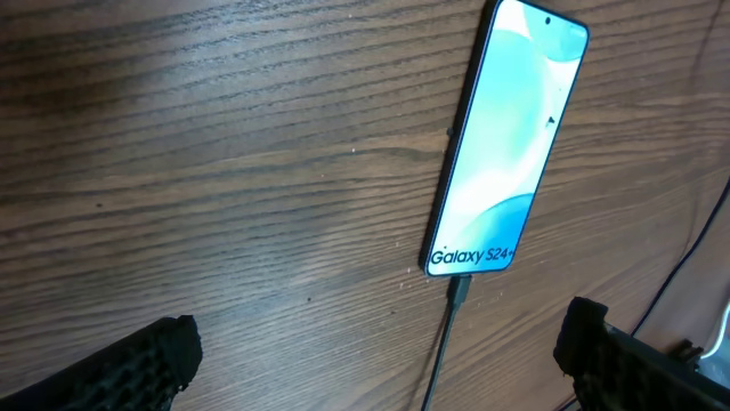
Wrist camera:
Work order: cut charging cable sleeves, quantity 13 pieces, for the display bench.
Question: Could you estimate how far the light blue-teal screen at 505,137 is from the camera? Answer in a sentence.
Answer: The camera is 20.9 centimeters from the light blue-teal screen at 505,137.

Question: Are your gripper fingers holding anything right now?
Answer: No, they're empty.

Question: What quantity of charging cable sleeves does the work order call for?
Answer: 13 pieces

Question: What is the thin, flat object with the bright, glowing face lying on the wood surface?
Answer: It is a smartphone.

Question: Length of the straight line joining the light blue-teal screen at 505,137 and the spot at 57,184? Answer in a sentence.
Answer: It comes to 20.6 centimeters.

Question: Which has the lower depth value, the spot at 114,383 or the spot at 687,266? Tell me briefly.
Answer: The spot at 114,383.

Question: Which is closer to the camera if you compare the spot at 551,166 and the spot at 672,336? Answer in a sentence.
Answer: The spot at 551,166 sits closer.

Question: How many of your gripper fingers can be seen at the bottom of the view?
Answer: Two fingers

